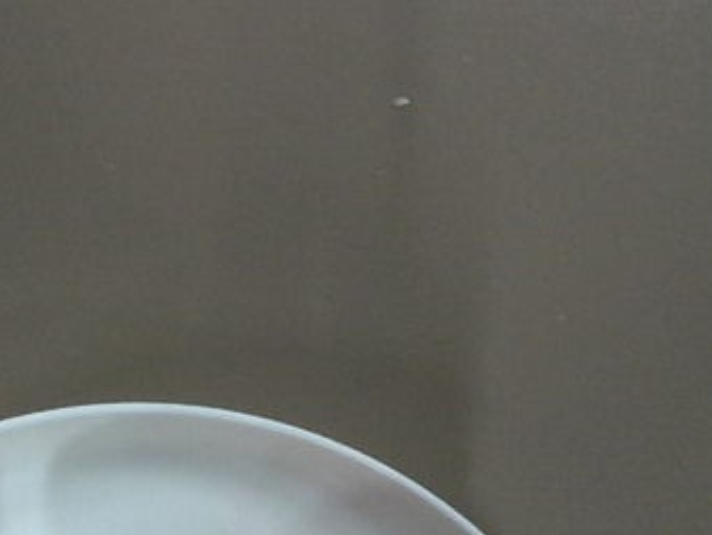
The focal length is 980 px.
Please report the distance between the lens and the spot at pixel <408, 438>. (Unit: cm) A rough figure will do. ~20 cm
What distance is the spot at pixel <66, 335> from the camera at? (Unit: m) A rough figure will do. ~0.19 m
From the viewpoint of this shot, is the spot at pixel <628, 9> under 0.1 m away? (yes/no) no
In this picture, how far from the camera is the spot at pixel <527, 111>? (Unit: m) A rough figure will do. ~0.20 m
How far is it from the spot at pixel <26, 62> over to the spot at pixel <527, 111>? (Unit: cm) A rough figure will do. ~10 cm
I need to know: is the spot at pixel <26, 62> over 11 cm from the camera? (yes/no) yes
